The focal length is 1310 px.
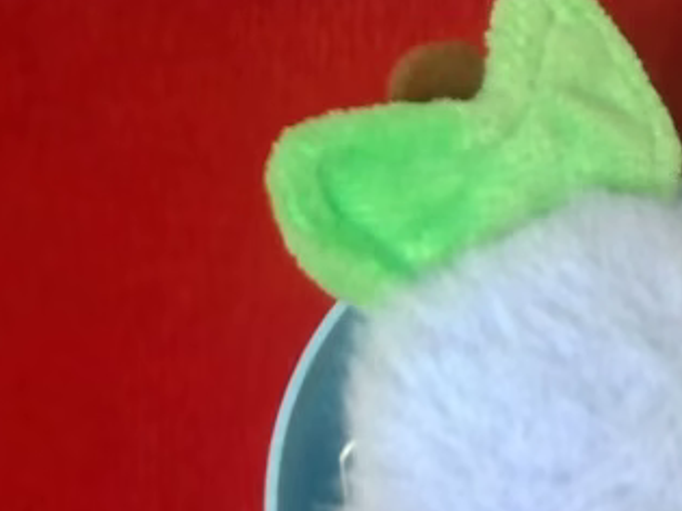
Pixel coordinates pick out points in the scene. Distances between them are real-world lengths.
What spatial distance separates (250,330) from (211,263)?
0.061ft

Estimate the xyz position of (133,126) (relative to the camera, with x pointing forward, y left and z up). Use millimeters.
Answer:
(308, 49, 30)

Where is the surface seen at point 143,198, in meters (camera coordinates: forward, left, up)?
(0.302, 0.045, 0.013)

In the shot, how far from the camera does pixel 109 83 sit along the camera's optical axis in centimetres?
31.2

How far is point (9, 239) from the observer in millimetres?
303

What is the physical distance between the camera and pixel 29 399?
0.949 feet

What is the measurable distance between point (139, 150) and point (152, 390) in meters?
0.058

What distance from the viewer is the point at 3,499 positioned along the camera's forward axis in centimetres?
28.3

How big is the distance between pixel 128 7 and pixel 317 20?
4.6cm

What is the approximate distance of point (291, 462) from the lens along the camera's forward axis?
22.0 centimetres

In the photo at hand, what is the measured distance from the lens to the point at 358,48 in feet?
1.006

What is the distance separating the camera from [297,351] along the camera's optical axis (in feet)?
0.935

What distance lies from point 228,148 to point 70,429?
0.074 m

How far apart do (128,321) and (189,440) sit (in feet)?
0.103

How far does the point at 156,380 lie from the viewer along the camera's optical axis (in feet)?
0.942

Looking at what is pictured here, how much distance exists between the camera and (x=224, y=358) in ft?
0.940

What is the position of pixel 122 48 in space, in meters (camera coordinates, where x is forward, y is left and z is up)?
(0.315, 0.052, 0.049)
